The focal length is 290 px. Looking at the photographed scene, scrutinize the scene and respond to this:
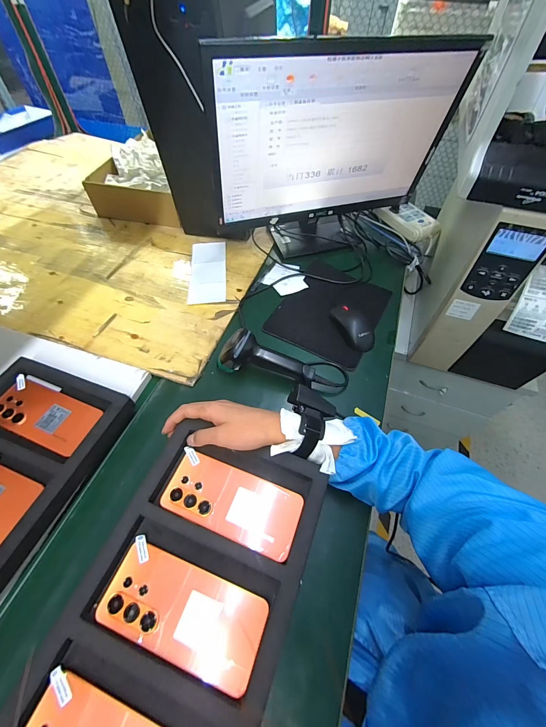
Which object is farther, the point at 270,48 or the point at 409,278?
the point at 409,278

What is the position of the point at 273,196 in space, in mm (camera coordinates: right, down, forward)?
(0, -362, 639)

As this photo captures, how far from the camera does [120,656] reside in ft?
0.969

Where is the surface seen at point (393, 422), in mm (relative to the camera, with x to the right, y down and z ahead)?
(443, 215, 1079)

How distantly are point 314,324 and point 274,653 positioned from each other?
1.623 feet

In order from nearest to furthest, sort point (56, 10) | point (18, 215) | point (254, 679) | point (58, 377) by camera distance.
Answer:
point (254, 679), point (58, 377), point (18, 215), point (56, 10)

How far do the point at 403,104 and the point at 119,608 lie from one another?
0.890 metres

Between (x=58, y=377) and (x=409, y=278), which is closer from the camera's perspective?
(x=58, y=377)

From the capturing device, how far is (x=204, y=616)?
1.016ft

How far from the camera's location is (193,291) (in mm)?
646

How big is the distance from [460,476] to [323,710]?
28.8 centimetres

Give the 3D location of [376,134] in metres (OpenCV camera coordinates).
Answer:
(0.210, -0.463, 0.596)

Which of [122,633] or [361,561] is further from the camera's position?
[361,561]

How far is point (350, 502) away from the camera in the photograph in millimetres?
415

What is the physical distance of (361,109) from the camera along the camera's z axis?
0.544 m

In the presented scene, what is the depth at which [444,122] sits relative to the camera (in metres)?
0.621

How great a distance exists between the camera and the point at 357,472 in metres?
0.386

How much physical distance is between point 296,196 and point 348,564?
696 millimetres

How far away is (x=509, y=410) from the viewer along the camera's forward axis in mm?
1293

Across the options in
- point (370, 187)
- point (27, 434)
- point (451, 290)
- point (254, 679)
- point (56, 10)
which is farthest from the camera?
point (56, 10)

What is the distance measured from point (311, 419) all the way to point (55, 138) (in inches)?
55.59

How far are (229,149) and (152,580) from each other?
65.8 cm

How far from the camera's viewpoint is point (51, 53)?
3.580 ft
